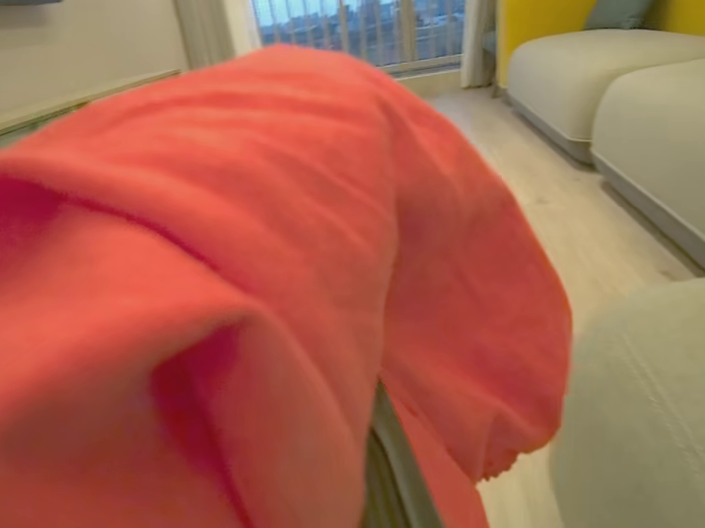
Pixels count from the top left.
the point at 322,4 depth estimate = 3.69 meters.
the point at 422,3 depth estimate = 3.73 meters.
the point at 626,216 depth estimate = 1.45 meters.
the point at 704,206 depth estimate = 1.04 meters.
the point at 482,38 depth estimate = 3.55 meters.
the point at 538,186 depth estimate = 1.75 meters.
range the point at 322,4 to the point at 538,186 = 2.74 meters.
